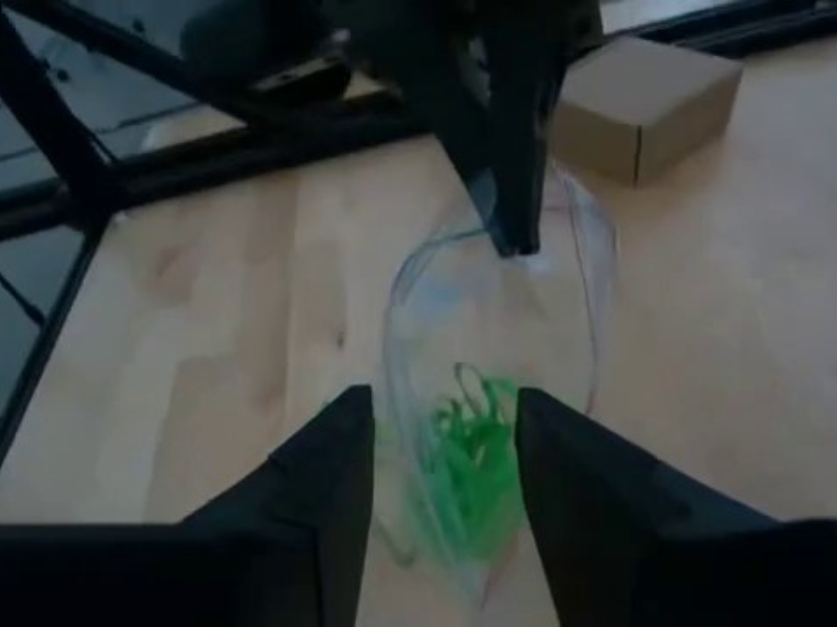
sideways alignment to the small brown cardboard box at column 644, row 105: right by 17 cm
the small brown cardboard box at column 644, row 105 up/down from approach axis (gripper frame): up by 6 cm
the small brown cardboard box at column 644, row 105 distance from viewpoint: 40 cm
